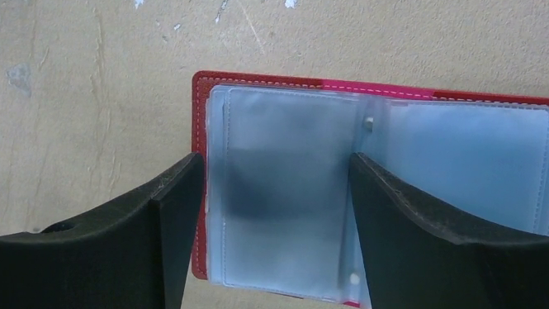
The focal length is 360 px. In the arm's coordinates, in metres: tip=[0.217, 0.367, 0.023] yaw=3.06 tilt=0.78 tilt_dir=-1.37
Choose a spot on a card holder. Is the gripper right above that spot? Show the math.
Card holder: pixel (286, 184)
Where the gripper would land: (282, 154)
Error right in the picture ≈ 0.002 m
Error up in the picture ≈ -0.014 m
Picture right, in the arm's axes = (cos(yaw), sin(yaw)) = (cos(3.06), sin(3.06)) = (-0.997, 0.082)
Picture up, in the arm's axes = (-sin(yaw), cos(yaw)) = (-0.082, -0.997)
Move = error right · picture right + error up · picture up = 0.002 · (-0.997, 0.082) + (-0.014) · (-0.082, -0.997) = (-0.001, 0.014) m
Goal = tip + move = (0.217, 0.367) + (-0.001, 0.014) = (0.216, 0.381) m
Distance to move = √((-0.001)² + 0.014²) = 0.014 m
Lined up (within 0.02 m)? 0.014 < 0.02, so yes
